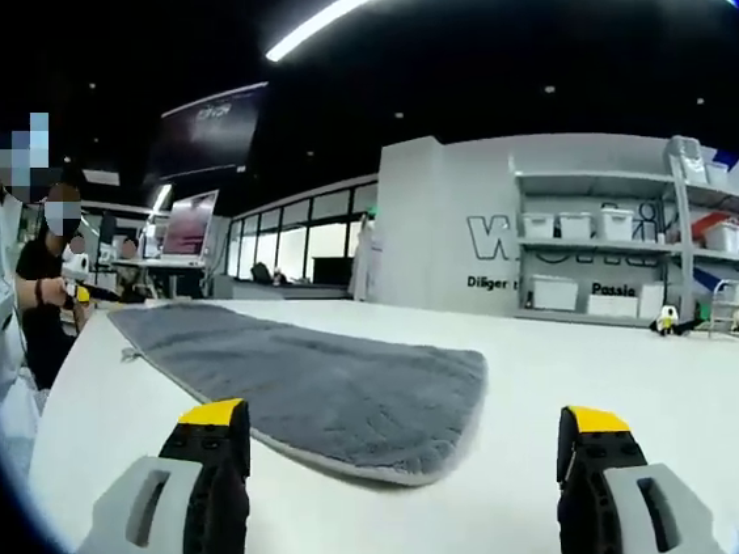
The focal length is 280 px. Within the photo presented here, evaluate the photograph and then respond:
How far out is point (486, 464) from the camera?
0.130 metres

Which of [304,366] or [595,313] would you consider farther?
[595,313]

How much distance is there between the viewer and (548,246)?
1972 mm

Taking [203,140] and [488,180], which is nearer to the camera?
[203,140]

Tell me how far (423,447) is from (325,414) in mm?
73

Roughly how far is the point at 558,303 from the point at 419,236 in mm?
1631

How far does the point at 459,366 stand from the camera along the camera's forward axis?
0.304 metres

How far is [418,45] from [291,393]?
7.971 feet

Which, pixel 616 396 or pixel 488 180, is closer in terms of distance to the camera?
pixel 616 396

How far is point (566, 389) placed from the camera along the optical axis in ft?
0.763

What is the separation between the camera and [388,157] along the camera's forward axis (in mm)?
3239

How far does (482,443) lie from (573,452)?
0.108 metres

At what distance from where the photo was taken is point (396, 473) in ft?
0.364

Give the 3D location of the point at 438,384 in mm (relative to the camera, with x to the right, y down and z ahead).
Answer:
(64, 102, 243)

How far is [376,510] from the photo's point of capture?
98 millimetres

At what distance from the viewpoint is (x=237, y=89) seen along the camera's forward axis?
2.492 ft

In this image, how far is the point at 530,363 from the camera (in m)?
0.347

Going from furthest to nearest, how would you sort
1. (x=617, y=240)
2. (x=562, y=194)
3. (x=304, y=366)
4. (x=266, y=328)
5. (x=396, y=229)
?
(x=396, y=229)
(x=562, y=194)
(x=617, y=240)
(x=266, y=328)
(x=304, y=366)

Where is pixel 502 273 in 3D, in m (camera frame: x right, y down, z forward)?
(1.310, -0.043, 2.520)

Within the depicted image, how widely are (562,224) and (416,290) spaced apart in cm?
168.2

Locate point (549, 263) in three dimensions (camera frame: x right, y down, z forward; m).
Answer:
(1.681, -0.133, 2.207)

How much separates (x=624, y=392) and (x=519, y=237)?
2.057m

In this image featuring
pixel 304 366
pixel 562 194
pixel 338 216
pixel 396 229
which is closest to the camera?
pixel 304 366
